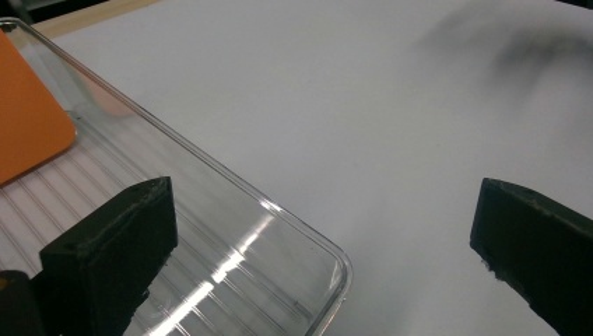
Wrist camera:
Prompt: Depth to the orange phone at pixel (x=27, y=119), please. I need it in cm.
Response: I'd say 18.8 cm.

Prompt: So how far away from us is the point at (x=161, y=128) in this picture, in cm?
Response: I'd estimate 23.4 cm.

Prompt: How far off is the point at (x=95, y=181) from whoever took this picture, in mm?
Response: The point at (x=95, y=181) sits about 202 mm away.

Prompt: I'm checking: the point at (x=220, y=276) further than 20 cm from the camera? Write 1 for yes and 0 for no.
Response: 0

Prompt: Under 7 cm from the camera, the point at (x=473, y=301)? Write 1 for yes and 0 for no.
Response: 0

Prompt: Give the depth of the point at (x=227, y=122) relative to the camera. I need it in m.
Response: Approximately 0.245 m.

